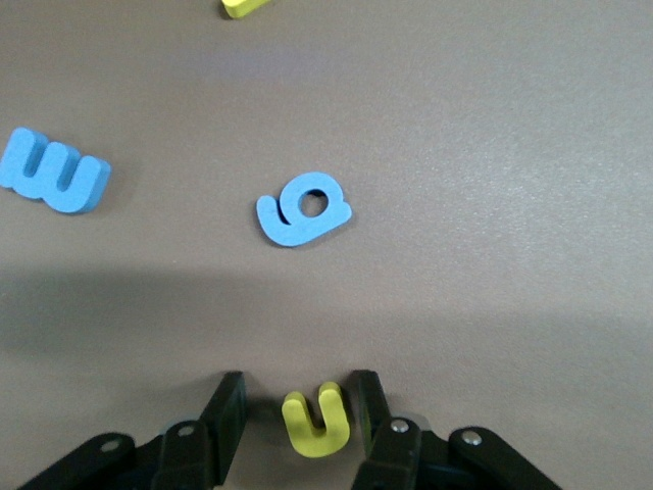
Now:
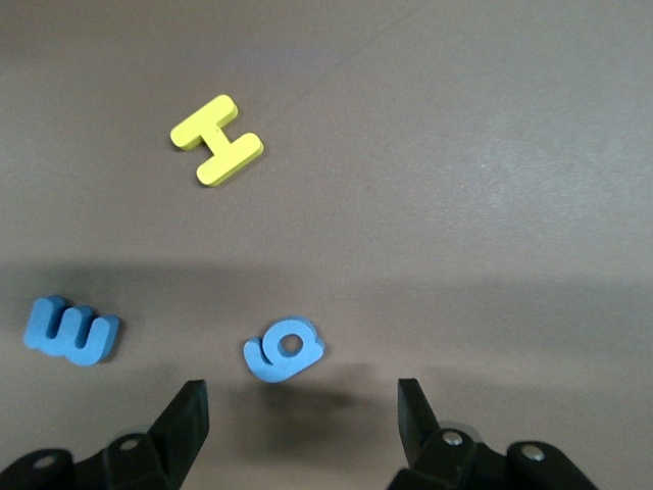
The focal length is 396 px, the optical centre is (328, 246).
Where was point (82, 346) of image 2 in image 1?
[64, 189]
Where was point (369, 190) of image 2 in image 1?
[417, 34]
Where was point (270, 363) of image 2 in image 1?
[288, 223]
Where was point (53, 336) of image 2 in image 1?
[31, 174]
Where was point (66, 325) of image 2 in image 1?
[48, 162]
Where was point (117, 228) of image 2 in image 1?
[119, 59]
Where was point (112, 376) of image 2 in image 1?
[98, 233]
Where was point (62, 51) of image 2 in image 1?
out of view
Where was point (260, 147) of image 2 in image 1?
out of view
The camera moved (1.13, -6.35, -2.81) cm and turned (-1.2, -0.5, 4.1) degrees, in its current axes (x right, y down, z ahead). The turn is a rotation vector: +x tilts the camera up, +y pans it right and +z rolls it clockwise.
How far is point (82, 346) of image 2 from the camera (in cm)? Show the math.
Same point in image 1: (64, 189)
Lens distortion: small
Corrected for the turn = (64, 189) rotated by (1.2, 0.5, -4.1) degrees = (65, 200)
Shift in y = 200 - 346 = -146 px
Pixels from centre = 200 - 246 = -46 px
Depth = (focal length * move down - pixels from centre * move ahead) / shift = (396 * (-6.35) - (-46) * (-2.81)) / (-146) = (-2514.6 - 129.26) / (-146) = -2643.86 / (-146) = 18.1 cm
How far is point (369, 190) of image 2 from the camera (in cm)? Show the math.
Same point in image 1: (417, 34)
Lens distortion: small
Corrected for the turn = (417, 34) rotated by (1.2, 0.5, -4.1) degrees = (406, 17)
Shift in y = 17 - 190 = -173 px
Pixels from centre = 17 - 246 = -229 px
Depth = (focal length * move down - pixels from centre * move ahead) / shift = (396 * (-6.35) - (-229) * (-2.81)) / (-173) = (-2514.6 - 643.49) / (-173) = -3158.09 / (-173) = 18.3 cm
